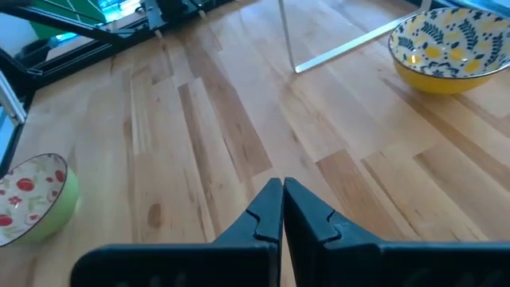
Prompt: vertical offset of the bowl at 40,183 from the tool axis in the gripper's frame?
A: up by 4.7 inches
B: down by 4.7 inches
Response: B

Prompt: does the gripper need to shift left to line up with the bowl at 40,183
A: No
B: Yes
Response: B

